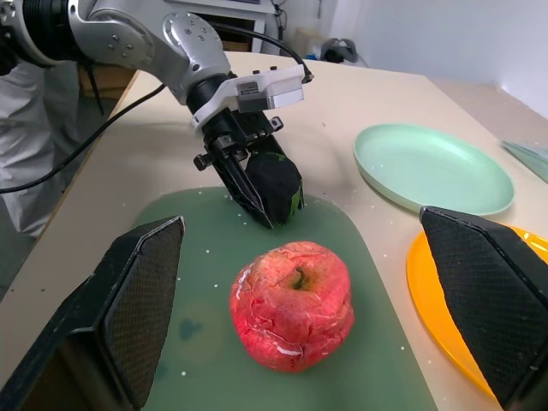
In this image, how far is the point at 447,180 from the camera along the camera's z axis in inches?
16.68

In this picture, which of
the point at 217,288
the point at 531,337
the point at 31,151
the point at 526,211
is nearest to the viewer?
the point at 531,337

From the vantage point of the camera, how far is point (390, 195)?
370 mm

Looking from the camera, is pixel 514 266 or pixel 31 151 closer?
pixel 514 266

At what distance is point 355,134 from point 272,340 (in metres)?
0.369

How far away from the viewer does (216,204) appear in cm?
32.8

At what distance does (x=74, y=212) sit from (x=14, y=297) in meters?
0.088

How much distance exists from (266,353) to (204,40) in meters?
0.249

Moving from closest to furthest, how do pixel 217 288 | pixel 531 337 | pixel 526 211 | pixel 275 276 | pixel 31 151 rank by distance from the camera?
pixel 531 337
pixel 275 276
pixel 217 288
pixel 526 211
pixel 31 151

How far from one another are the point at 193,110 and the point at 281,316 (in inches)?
7.71

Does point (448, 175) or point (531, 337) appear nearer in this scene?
point (531, 337)

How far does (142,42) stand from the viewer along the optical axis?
267 millimetres

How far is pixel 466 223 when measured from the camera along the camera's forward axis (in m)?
0.080

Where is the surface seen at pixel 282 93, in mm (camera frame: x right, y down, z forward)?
(10, -86, 263)

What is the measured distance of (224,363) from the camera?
215 millimetres

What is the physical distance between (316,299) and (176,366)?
100 mm

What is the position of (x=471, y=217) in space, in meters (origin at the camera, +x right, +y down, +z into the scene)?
(0.050, 0.003, 0.083)

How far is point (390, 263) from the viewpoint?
306 millimetres

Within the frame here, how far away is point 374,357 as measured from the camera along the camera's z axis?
23.1 cm

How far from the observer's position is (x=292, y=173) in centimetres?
29.5

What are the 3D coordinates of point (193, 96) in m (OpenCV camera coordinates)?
(-0.066, -0.093, 0.291)

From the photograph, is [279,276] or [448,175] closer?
[279,276]

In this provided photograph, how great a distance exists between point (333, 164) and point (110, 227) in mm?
263
